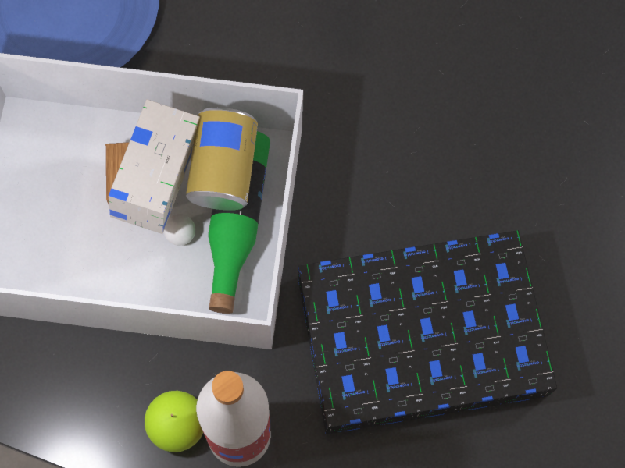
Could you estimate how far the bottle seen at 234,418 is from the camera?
Depth: 116 centimetres.
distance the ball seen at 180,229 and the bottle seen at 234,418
Roughly 34 centimetres in a straight line.
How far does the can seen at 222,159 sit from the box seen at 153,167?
It's about 8 centimetres.
